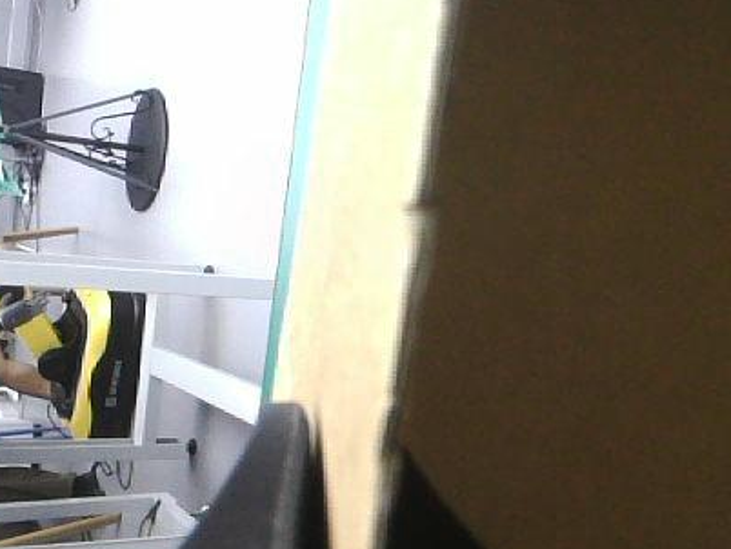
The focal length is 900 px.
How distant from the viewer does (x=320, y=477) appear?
0.104 metres

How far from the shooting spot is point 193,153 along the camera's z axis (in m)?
3.378

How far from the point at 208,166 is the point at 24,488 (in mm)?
1388

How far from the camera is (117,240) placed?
3.929 meters

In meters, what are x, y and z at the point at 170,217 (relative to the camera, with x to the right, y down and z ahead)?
(-0.769, -0.226, 3.493)

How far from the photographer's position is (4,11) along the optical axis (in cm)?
510.8

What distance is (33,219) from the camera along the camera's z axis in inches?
195.46

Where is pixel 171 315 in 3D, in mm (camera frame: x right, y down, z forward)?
(-773, 164, 3562)

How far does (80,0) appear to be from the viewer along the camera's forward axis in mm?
4767

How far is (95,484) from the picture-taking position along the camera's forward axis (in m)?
3.536

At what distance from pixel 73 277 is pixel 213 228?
1342mm

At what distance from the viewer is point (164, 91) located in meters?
3.667

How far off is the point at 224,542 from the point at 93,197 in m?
4.391

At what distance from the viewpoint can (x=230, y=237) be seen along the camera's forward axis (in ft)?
10.030

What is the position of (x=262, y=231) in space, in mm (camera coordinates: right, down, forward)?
(-332, -138, 2879)
